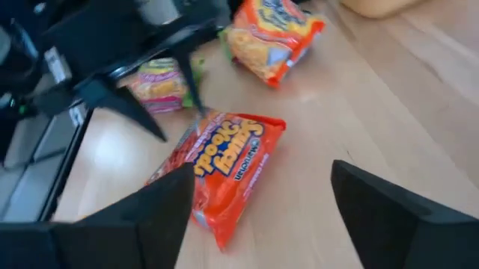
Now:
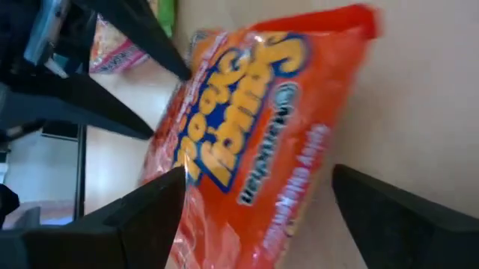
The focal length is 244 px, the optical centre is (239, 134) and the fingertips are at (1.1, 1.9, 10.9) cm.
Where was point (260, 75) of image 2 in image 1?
[245, 133]
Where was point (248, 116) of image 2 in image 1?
[239, 148]
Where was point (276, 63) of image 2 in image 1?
[252, 131]
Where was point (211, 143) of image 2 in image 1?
[220, 157]
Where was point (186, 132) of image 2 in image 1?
[204, 151]
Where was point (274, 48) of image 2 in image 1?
[250, 125]
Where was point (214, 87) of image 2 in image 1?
[221, 134]
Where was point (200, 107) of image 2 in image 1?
[212, 141]
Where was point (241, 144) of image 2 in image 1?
[236, 158]
